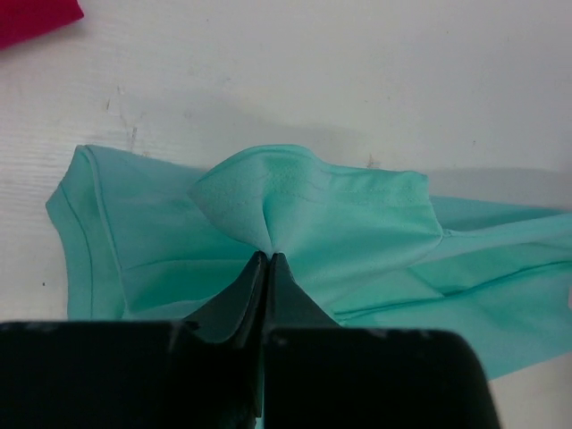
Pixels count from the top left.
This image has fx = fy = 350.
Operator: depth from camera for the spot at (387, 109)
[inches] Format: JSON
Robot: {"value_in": 12.5}
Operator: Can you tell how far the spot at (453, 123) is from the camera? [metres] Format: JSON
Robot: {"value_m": 0.358}
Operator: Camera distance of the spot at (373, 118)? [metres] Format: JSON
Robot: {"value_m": 0.312}
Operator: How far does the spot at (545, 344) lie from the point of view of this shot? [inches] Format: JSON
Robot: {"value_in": 16.3}
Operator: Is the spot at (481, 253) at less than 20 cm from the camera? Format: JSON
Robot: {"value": false}
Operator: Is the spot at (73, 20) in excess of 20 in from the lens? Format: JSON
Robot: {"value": false}
